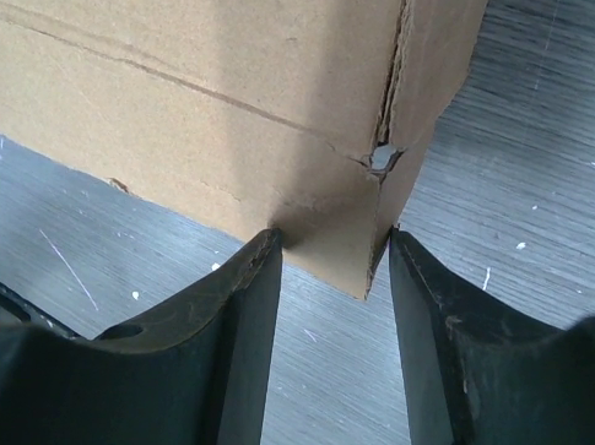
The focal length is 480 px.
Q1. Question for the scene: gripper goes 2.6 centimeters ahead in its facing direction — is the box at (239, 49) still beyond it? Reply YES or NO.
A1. NO

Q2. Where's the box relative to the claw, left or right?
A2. left

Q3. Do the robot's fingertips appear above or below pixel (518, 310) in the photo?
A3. above

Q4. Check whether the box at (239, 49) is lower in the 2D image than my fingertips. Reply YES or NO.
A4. NO

